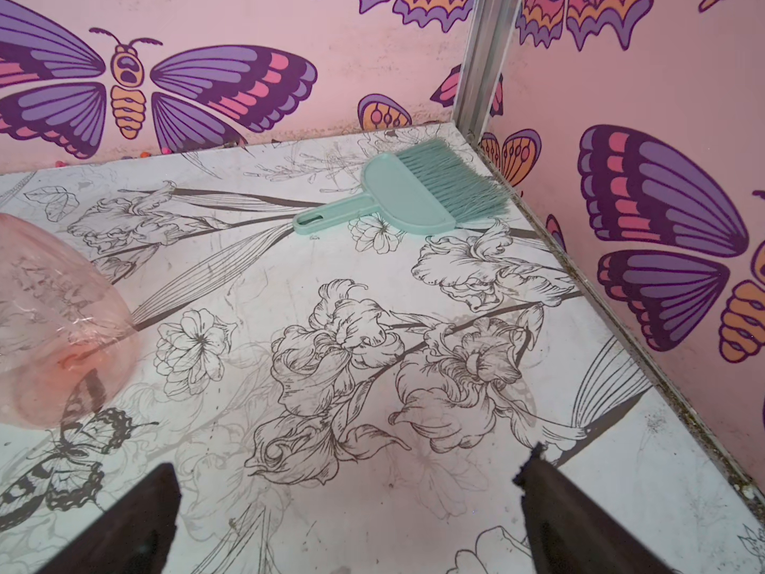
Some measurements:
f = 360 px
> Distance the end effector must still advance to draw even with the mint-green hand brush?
27.7 cm.
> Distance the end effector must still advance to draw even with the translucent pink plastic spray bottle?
7.5 cm.
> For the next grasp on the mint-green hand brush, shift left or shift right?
Right.
